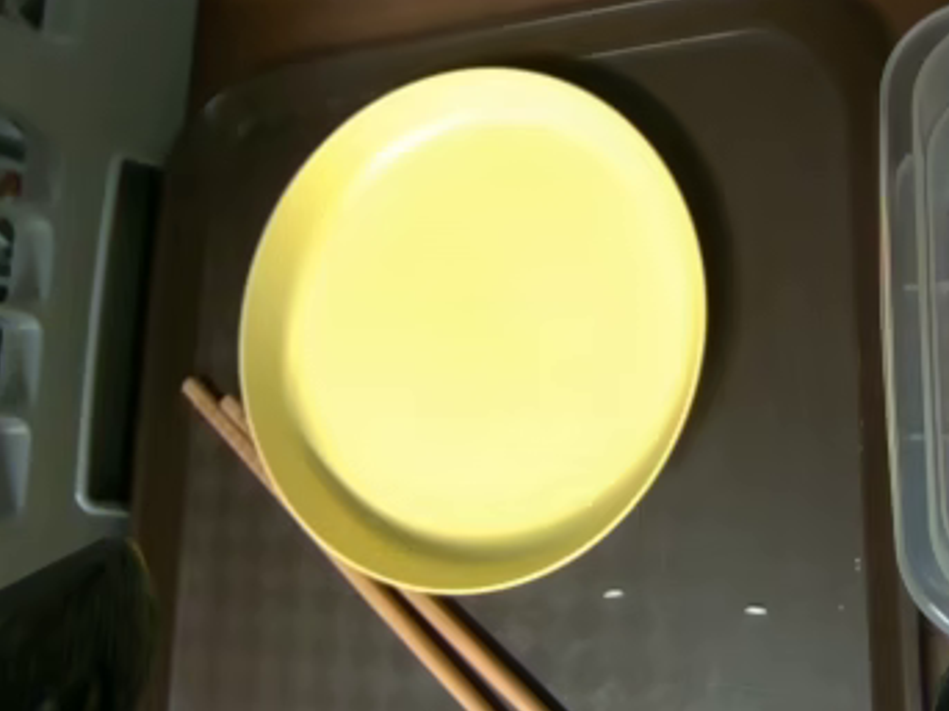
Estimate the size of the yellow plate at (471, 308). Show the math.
Real size ~ 18.6 cm
Edge pixels: (473, 70), (473, 590)
Size in the image = 590 - 70 = 520 px
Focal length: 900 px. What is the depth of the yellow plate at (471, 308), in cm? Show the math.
Depth = focal length * real size / size in the image = 900 * 18.6 / 520 = 32.2 cm
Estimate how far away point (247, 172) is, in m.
0.390
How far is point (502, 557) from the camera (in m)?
0.309
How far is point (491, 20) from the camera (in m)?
0.359
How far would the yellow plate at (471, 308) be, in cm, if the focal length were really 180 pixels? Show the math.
Depth = focal length * real size / size in the image = 180 * 18.6 / 520 = 6.4 cm
